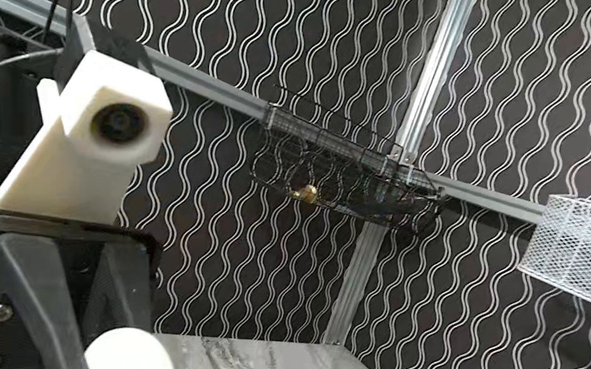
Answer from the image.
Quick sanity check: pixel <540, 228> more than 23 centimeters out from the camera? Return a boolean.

true

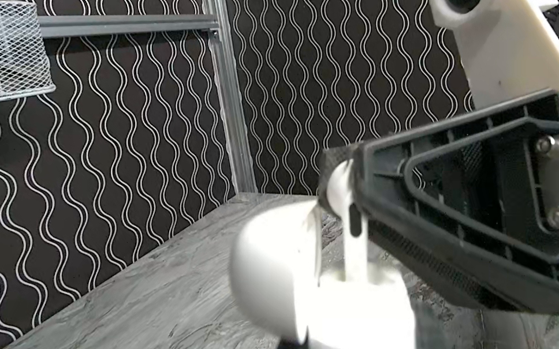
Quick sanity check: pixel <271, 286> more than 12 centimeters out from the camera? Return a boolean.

false

